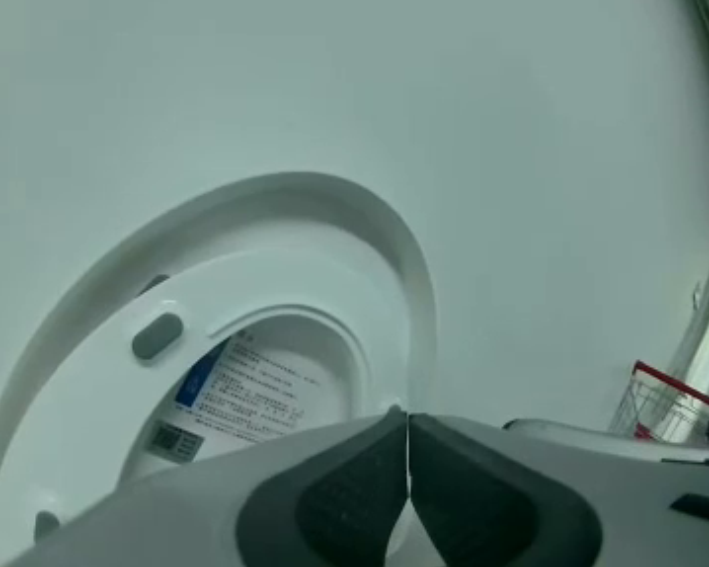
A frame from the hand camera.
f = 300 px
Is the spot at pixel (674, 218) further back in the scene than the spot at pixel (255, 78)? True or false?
true
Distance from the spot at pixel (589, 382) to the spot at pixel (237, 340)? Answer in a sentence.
It's about 35.0 inches.
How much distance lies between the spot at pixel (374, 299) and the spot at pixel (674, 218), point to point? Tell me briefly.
~43.8 inches
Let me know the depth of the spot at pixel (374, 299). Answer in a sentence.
I'd estimate 13.4 inches.
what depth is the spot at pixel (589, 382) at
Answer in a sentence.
I'd estimate 26.3 inches.
